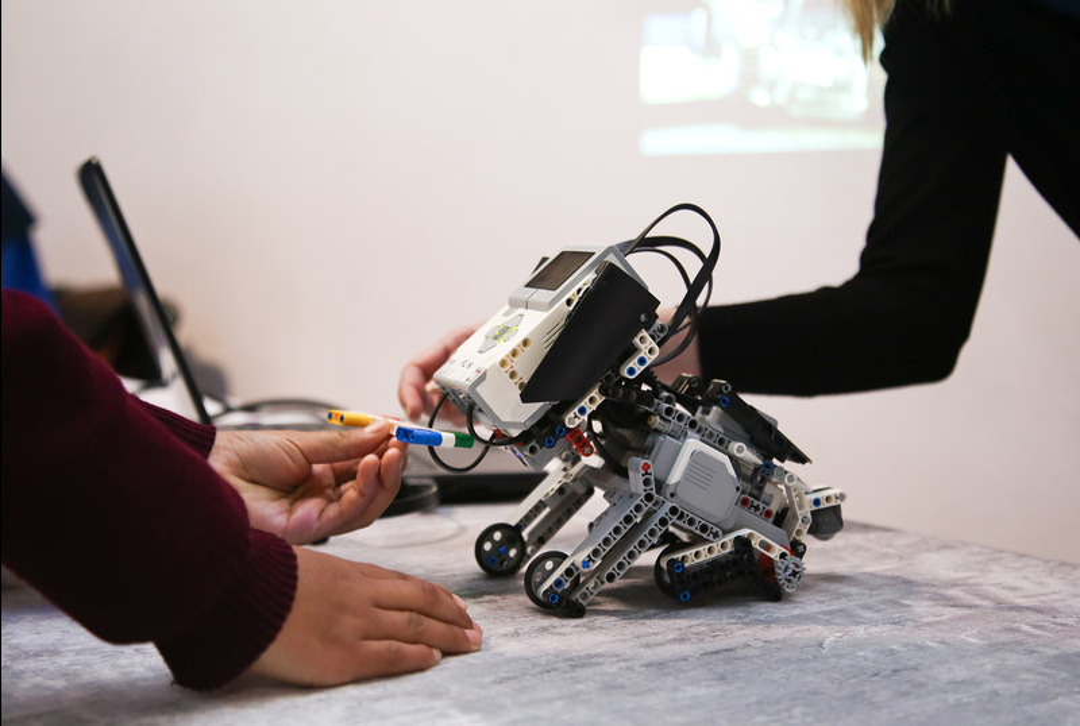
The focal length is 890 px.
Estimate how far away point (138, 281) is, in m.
1.262
